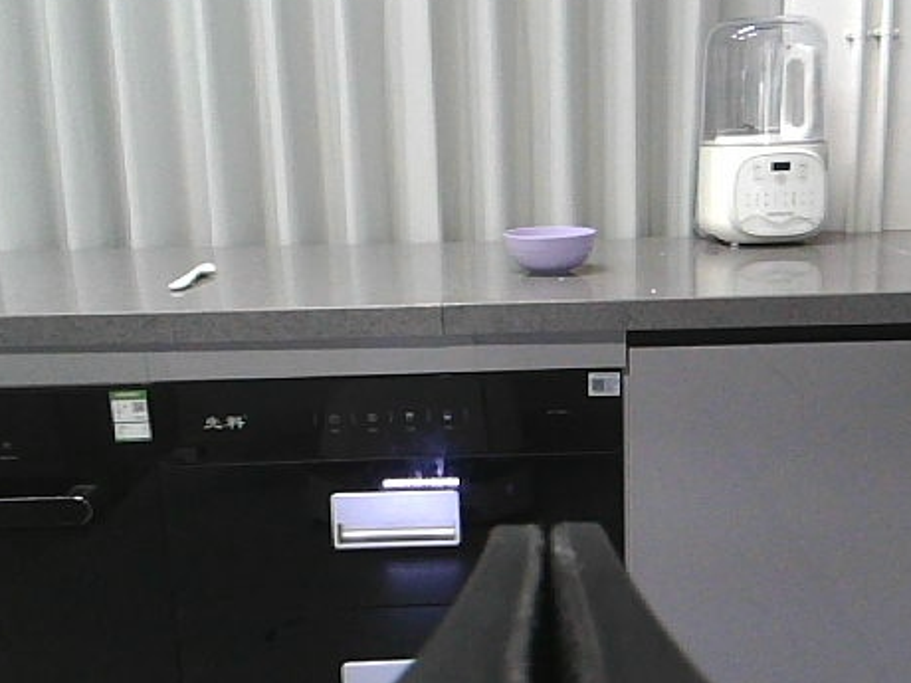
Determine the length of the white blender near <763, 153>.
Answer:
0.36 meters
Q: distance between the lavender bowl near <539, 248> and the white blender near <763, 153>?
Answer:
0.45 meters
